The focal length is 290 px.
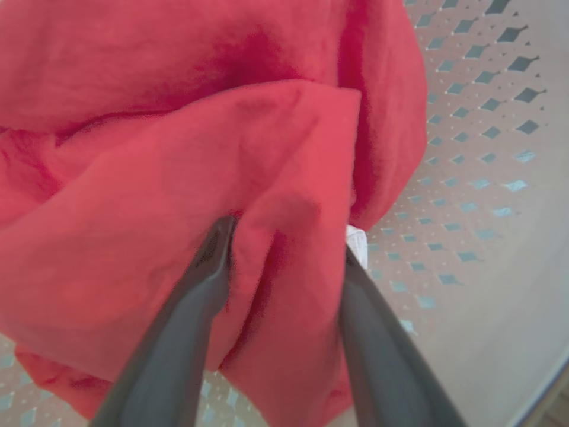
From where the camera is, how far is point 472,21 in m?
0.114

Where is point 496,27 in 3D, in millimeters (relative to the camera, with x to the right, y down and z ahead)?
(84, -74, 109)

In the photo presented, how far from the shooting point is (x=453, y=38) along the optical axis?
123 mm

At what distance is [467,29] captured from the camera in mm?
117

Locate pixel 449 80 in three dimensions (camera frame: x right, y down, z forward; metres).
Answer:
(0.078, -0.063, 0.133)

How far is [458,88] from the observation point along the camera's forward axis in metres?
0.131

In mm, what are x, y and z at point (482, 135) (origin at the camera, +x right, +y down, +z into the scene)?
(89, -35, 127)

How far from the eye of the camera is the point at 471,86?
4.98 inches

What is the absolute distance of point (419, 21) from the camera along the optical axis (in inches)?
5.10

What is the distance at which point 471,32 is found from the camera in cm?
11.6

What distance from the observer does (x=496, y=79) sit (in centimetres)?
11.7

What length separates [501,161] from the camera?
119mm
